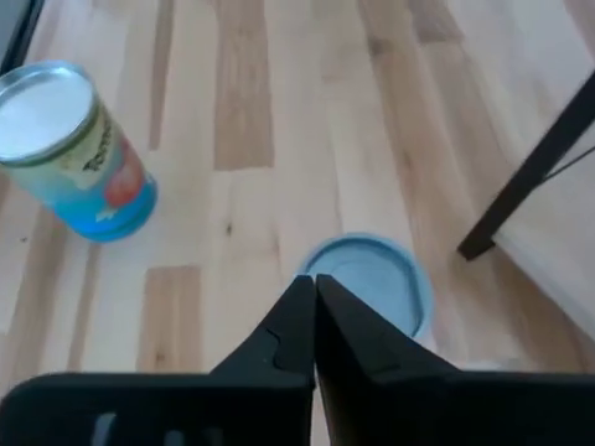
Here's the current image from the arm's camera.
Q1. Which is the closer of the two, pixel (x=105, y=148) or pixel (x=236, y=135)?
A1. pixel (x=105, y=148)

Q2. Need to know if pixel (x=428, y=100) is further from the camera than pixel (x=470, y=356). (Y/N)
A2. Y

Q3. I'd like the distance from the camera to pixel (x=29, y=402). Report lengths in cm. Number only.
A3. 3.4

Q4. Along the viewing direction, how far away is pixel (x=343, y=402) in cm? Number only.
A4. 7.1

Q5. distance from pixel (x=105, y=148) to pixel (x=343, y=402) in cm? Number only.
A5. 20.2

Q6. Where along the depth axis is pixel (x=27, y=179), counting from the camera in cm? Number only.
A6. 20.7

